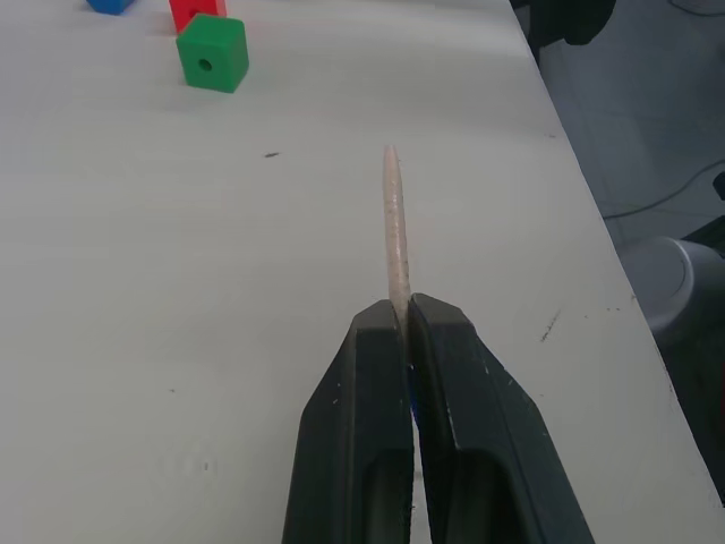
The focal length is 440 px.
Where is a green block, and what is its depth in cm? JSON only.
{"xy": [212, 50], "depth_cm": 23.8}
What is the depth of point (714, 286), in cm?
33.8
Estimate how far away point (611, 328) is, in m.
0.181
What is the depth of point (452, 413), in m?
0.062
